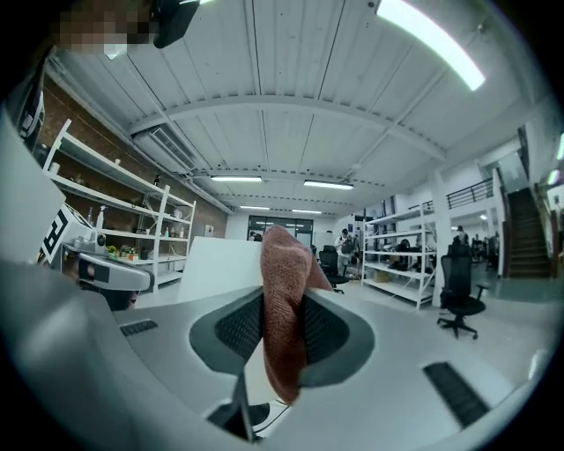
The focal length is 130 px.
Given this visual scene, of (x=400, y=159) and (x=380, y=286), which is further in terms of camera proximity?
(x=380, y=286)

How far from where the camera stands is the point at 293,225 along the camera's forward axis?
16.817 ft

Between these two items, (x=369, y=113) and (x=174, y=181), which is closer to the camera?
(x=369, y=113)

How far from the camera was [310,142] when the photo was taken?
7.000 ft

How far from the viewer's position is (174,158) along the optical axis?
213.8 cm

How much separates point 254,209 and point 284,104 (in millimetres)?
4180

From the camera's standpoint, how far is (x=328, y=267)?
2.673 m

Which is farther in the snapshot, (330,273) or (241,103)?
(330,273)

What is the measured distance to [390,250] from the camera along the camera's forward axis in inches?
103.37

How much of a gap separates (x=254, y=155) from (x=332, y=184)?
6.062 ft

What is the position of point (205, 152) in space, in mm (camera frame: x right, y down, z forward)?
(-1725, -1553, 2502)

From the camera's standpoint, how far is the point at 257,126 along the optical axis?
1.859 metres

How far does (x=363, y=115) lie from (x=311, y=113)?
69.5 cm

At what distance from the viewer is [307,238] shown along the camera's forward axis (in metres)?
5.035

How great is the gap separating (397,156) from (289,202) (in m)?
3.617

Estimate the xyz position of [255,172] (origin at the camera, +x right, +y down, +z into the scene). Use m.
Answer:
(-0.731, -1.296, 3.235)

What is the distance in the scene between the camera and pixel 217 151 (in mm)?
2460
